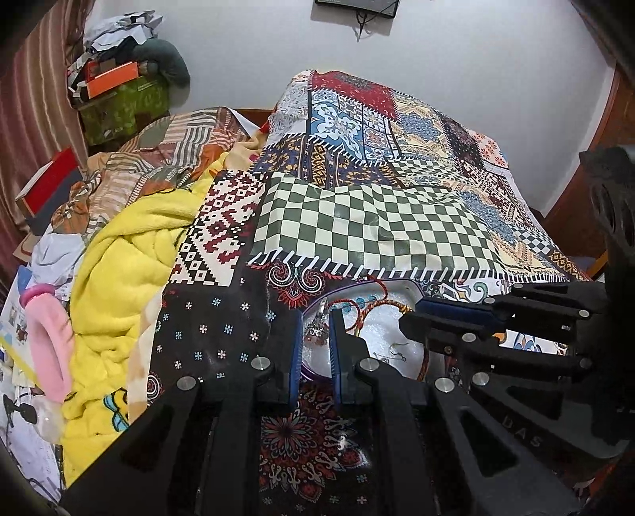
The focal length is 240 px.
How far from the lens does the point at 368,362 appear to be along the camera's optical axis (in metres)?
0.080

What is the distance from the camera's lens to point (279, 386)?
0.235 ft

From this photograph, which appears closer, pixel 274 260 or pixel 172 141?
pixel 274 260

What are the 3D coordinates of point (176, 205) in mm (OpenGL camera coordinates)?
(-178, 63, -264)

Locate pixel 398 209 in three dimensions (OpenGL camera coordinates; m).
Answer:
(0.085, 0.050, -0.250)

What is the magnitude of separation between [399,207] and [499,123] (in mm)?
1633

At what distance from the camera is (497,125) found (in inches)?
44.39

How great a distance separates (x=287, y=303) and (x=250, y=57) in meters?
1.427

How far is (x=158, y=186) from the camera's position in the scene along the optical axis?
18.36 inches

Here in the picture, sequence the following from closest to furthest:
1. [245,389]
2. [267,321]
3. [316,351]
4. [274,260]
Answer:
[245,389] < [316,351] < [267,321] < [274,260]

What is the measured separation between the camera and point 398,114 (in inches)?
21.98

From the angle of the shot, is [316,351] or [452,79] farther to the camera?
[452,79]

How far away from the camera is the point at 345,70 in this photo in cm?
104.5

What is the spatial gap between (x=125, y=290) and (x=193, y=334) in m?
0.121

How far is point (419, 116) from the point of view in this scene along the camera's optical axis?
0.566 metres

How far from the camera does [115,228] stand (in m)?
0.212

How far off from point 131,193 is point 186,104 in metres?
1.165
